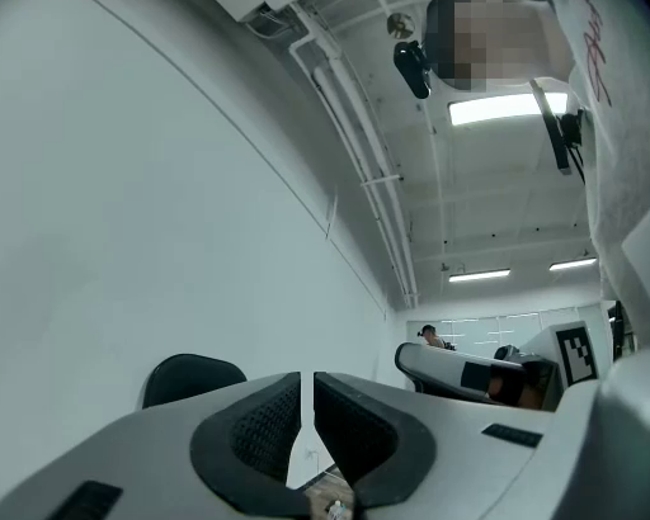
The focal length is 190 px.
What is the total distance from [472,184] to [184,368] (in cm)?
375.1

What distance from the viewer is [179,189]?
62.0cm

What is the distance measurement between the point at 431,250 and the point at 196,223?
4.243m

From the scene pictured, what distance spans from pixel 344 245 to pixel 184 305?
162.3 centimetres

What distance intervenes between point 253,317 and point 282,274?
325 millimetres

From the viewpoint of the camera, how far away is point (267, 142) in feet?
3.730

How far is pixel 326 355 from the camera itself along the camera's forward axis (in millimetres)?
1371

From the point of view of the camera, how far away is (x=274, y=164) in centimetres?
117.9

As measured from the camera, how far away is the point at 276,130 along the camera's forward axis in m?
1.240

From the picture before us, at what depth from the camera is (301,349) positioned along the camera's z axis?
3.685 feet

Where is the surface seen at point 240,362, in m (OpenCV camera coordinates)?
(-0.371, 0.451, 0.724)

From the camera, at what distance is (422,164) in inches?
97.14

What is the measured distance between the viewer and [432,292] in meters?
4.241

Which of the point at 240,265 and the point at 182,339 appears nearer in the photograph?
the point at 182,339

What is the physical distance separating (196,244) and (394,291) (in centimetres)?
414.8

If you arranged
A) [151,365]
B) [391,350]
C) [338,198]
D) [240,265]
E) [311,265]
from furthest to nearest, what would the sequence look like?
[391,350], [338,198], [311,265], [240,265], [151,365]

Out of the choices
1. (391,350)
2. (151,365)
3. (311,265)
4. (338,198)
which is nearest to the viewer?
(151,365)

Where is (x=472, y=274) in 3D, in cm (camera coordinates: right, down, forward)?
(274.2, 20.6, 313.1)

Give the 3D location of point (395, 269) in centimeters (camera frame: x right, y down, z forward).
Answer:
(113.5, 14.0, 302.5)

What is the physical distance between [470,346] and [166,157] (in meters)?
5.180

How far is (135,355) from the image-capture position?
37.8cm

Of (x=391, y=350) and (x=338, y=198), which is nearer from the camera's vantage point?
(x=338, y=198)

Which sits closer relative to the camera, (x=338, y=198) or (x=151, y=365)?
(x=151, y=365)
